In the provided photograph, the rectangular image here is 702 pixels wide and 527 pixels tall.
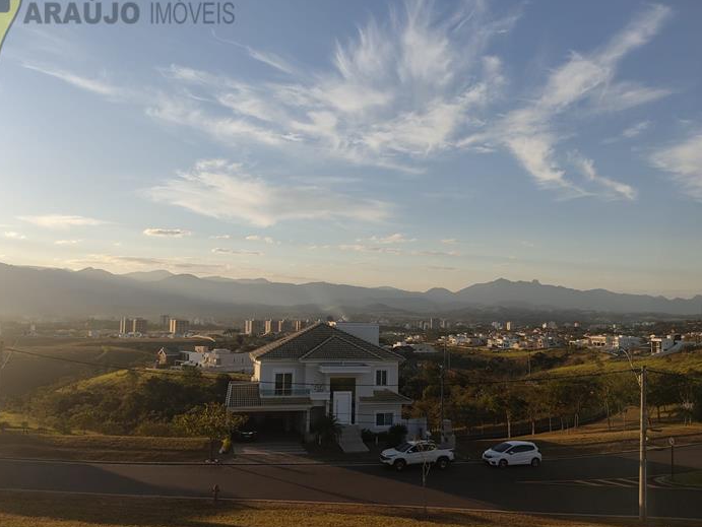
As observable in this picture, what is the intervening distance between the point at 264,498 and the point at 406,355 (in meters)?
49.2

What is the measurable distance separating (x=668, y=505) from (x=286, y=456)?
15.5 meters

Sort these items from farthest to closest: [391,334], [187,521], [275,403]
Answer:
[391,334] > [275,403] > [187,521]

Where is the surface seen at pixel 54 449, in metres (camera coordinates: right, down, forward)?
(-13.82, 8.68, 23.22)

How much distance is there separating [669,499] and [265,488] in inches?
569

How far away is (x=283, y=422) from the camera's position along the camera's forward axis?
30.5m

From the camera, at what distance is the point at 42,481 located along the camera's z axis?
724 inches

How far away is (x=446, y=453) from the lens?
73.8 feet

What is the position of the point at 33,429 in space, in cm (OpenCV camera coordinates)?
(-1781, 930, 2793)

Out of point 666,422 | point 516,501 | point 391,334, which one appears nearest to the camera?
point 516,501

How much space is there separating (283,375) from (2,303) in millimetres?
15044

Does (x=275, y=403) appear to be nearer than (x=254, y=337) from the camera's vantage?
Yes

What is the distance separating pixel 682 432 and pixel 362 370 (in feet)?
62.5

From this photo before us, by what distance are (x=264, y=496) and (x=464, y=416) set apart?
66.4 feet

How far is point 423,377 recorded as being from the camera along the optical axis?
4580 cm

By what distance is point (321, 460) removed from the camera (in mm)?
23520

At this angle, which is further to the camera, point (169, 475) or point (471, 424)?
point (471, 424)

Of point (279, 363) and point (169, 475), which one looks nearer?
point (169, 475)

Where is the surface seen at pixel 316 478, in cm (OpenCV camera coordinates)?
(-140, 876, 2032)

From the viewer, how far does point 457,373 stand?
4996 cm

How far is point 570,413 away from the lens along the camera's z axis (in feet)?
112

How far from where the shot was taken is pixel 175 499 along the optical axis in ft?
54.6

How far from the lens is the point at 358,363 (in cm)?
2977
